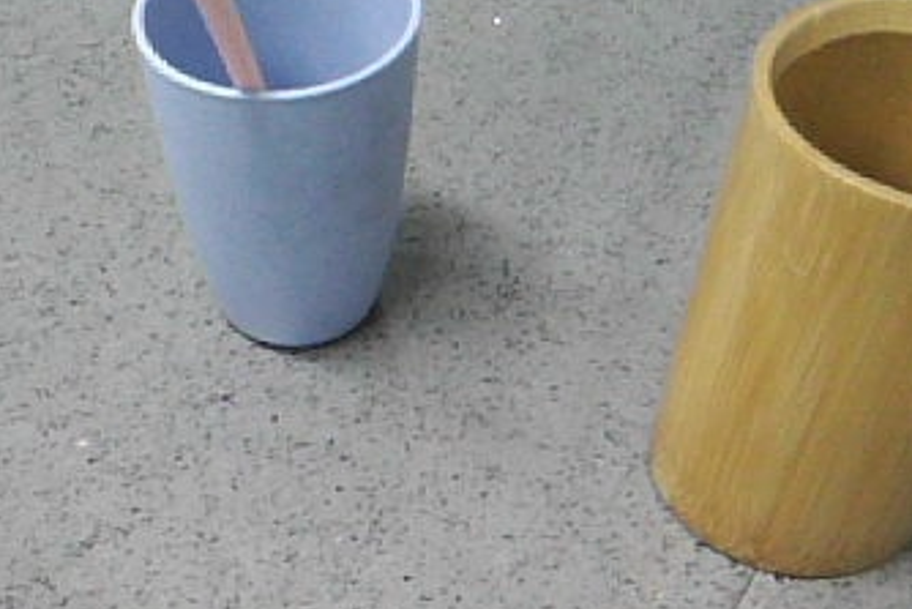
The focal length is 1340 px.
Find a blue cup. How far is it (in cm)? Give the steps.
Position in the image: (288, 170)
Edge pixels: (162, 137), (408, 137)
Span in the image = 408 − 162 = 246 px
Actual span ≈ 6.8 cm
Distance from the camera = focal length × actual span / span in the image = 1340 × 6.8 / 246 = 37.0 cm
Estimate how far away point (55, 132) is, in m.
0.506
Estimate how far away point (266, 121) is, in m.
0.348
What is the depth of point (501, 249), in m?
0.462
